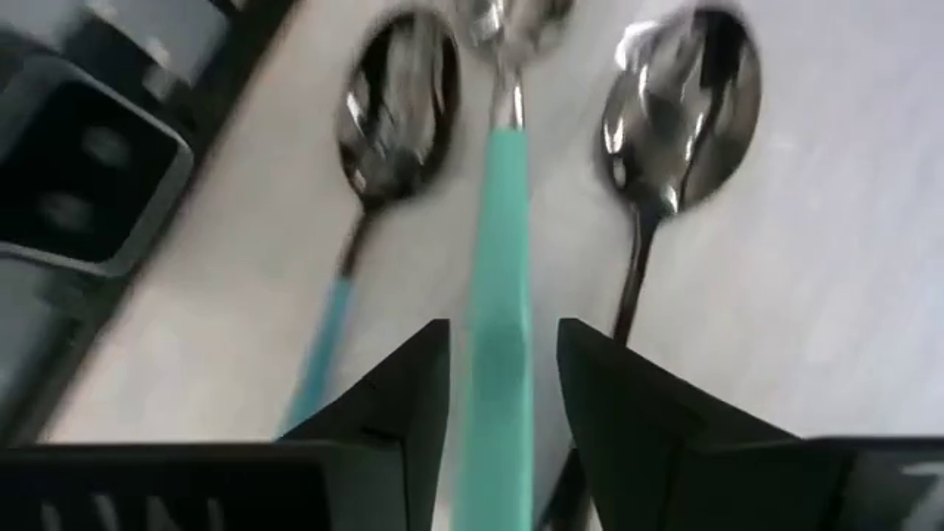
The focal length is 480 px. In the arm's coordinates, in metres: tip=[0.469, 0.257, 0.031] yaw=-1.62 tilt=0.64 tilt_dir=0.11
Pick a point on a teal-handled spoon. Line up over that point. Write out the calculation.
Teal-handled spoon: at (499, 280)
Where the gripper would land: (519, 348)
Gap right in the image ~ -0.005 m
Gap up in the image ~ 0.017 m
Image right, in the arm's axes = (cos(yaw), sin(yaw)) = (cos(-1.62), sin(-1.62)) = (-0.049, -0.999)
Image up, in the arm's axes = (-sin(yaw), cos(yaw)) = (0.999, -0.049)
Move = gap right * image right + gap up * image up = -0.005 * (-0.049, -0.999) + 0.017 * (0.999, -0.049) = (0.017, 0.004) m
New position = tip + move = (0.469, 0.257) + (0.017, 0.004) = (0.486, 0.261) m
Distance to move = sqrt(0.017**2 + 0.004**2) = 0.017 m
Lined up already (within 0.02 m)? 0.017 < 0.02, so yes
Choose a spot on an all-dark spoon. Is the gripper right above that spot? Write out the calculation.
All-dark spoon: at (671, 133)
Where the gripper would land: (519, 348)
Gap right in the image ~ 0.039 m
Gap up in the image ~ 0.052 m
Image right, in the arm's axes = (cos(yaw), sin(yaw)) = (cos(-1.62), sin(-1.62)) = (-0.049, -0.999)
Image up, in the arm's axes = (-sin(yaw), cos(yaw)) = (0.999, -0.049)
Move = gap right * image right + gap up * image up = 0.039 * (-0.049, -0.999) + 0.052 * (0.999, -0.049) = (0.050, -0.042) m
New position = tip + move = (0.469, 0.257) + (0.050, -0.042) = (0.519, 0.215) m
Distance to move = sqrt(0.050**2 + (-0.042)**2) = 0.065 m
Lined up (within 0.02 m)? 0.065 >= 0.02, so no
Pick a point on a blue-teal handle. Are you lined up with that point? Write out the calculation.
Blue-teal handle: at (323, 351)
Where the gripper would land: (519, 348)
Gap right in the image ~ -0.050 m
Gap up in the image ~ 0.001 m
Image right, in the arm's axes = (cos(yaw), sin(yaw)) = (cos(-1.62), sin(-1.62)) = (-0.049, -0.999)
Image up, in the arm's axes = (-sin(yaw), cos(yaw)) = (0.999, -0.049)
Move = gap right * image right + gap up * image up = -0.050 * (-0.049, -0.999) + 0.001 * (0.999, -0.049) = (0.003, 0.050) m
New position = tip + move = (0.469, 0.257) + (0.003, 0.050) = (0.472, 0.307) m
Distance to move = sqrt(0.003**2 + 0.050**2) = 0.050 m
Lined up (within 0.02 m)? 0.050 >= 0.02, so no
